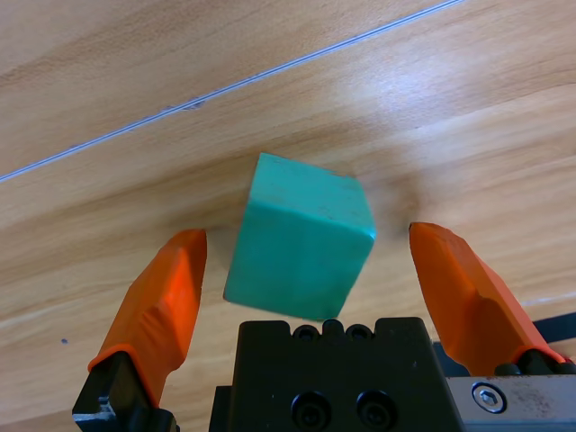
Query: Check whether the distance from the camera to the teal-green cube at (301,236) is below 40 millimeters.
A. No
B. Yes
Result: A. No
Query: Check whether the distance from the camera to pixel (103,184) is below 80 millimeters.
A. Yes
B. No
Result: B. No
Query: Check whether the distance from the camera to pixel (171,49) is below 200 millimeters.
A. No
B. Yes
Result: B. Yes
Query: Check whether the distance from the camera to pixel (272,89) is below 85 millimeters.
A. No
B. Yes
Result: A. No
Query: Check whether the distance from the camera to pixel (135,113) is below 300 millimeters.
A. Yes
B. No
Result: A. Yes
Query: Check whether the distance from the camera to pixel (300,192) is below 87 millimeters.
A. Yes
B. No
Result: B. No
